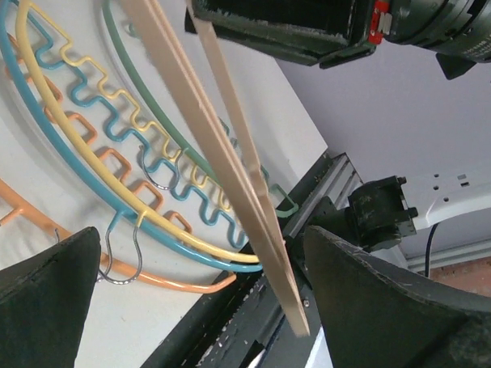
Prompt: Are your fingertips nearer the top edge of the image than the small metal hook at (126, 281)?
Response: Yes.

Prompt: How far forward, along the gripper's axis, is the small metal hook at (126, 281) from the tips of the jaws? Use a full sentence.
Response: In the pointing direction, the distance still to close between the jaws and the small metal hook at (126, 281) is 3.7 centimeters.

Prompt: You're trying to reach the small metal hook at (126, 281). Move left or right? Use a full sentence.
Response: Relative to the end effector, the small metal hook at (126, 281) falls on the left.

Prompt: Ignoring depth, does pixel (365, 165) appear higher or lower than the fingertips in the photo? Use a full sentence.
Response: Pixel (365, 165) is higher in the photo.

